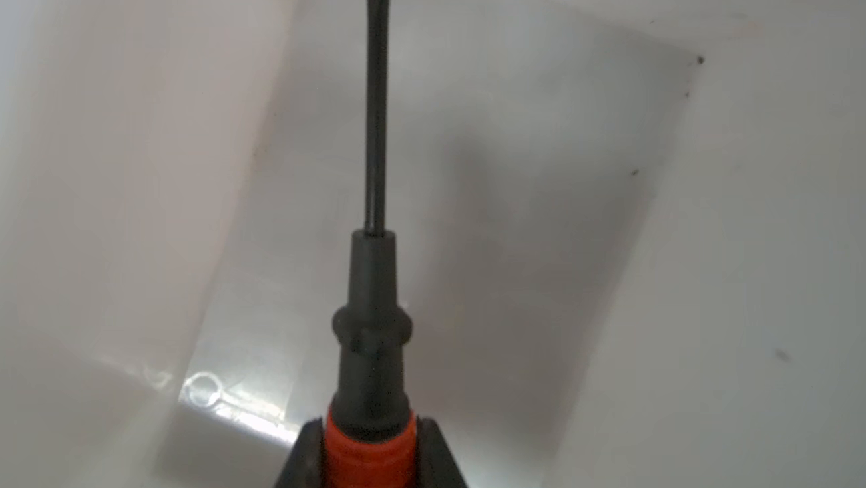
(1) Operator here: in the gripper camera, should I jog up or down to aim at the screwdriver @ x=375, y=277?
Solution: Shift up, then it points at the screwdriver @ x=375, y=277.
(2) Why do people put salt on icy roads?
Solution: Salt lowers the freezing point of water, which helps the ice melt.
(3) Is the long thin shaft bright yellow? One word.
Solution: Black
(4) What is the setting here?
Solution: It looks like the inside of a plain whitish bin or box with a smooth grey bottom.
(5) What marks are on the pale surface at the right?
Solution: There are a few small dark specks and smudges on it.
